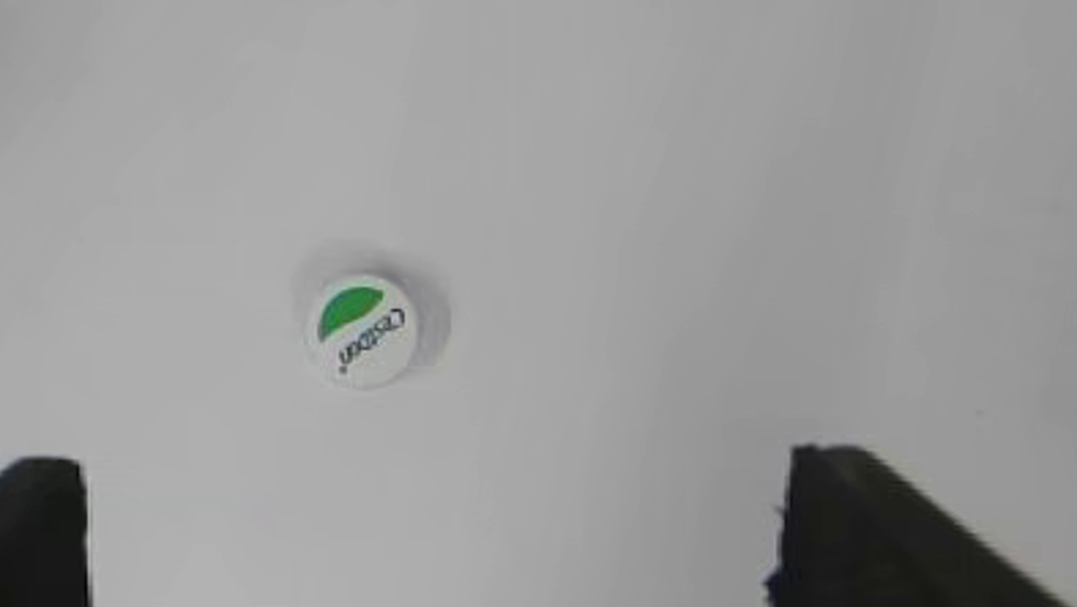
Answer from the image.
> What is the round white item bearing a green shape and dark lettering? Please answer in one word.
Cap
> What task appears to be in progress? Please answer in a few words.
Possibly reaching for a small object.
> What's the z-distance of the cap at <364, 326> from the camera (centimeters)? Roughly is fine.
Approx. 35cm
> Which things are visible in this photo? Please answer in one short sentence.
A round white object with a green shape and dark lettering rests on a pale surface, with two dark gripper fingers at the lower edge.
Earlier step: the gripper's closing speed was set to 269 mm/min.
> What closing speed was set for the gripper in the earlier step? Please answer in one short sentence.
The gripper's closing speed was set to 269 mm/min.
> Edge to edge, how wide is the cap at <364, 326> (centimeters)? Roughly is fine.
Approx. 3cm
